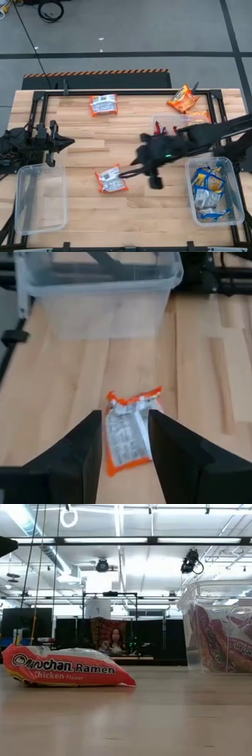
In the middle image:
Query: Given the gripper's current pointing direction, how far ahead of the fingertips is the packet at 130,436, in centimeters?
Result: around 19.8 cm
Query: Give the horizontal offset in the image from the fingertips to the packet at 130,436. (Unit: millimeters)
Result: right by 25 mm
